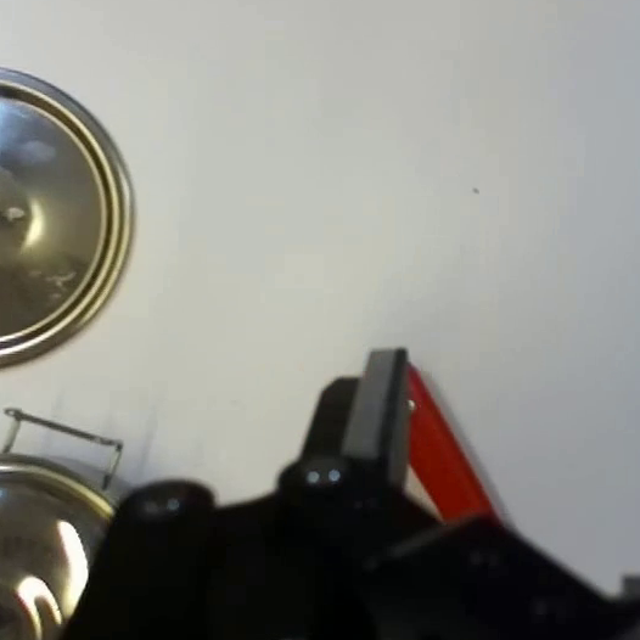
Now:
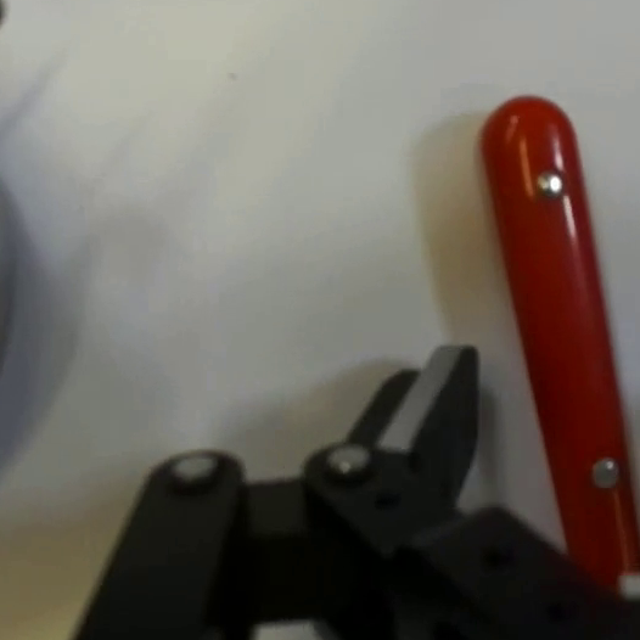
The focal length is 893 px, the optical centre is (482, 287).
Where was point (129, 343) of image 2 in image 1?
hidden
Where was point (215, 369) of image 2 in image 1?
hidden
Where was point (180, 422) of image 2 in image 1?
hidden
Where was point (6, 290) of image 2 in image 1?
hidden
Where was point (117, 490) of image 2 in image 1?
hidden
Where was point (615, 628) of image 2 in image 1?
on the gripper
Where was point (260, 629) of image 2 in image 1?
on the gripper
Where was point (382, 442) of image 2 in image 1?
on the gripper
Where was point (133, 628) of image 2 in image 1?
on the gripper
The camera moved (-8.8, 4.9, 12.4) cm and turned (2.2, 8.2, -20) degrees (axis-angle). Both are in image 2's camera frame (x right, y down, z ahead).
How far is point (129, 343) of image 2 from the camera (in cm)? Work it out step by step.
Match in image 1: hidden, so can't triangulate
Depth ≈ 15.9 cm
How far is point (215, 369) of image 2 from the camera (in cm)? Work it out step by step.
Match in image 1: hidden, so can't triangulate
Depth ≈ 16.1 cm
